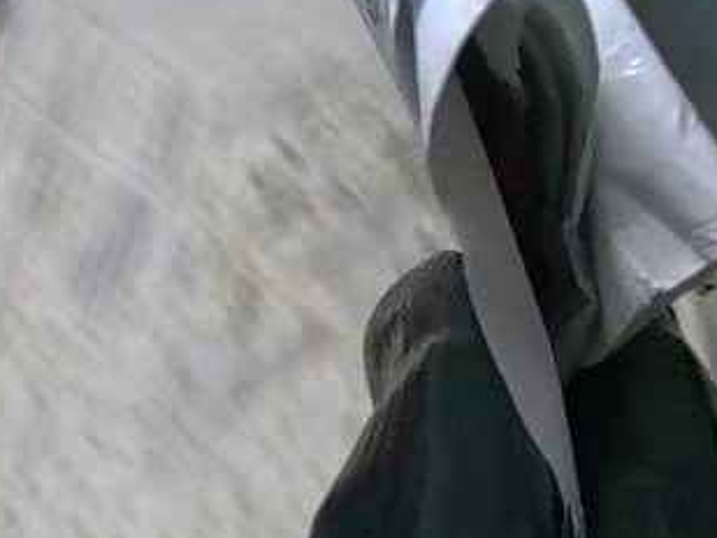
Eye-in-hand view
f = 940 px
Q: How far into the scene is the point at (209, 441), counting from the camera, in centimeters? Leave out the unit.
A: 48.7
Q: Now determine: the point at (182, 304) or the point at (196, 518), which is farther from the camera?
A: point at (182, 304)
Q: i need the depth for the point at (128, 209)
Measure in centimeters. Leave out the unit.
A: 61.2
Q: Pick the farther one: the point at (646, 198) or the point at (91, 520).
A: point at (91, 520)
